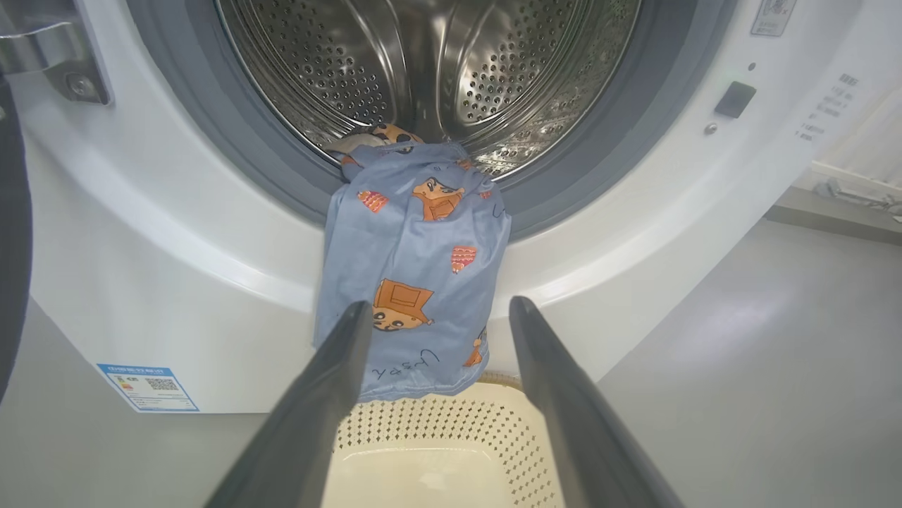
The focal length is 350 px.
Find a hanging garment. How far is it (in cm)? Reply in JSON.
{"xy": [416, 268], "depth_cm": 24.7}
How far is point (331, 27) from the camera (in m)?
0.47
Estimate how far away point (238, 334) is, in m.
0.31
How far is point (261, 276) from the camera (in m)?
0.28
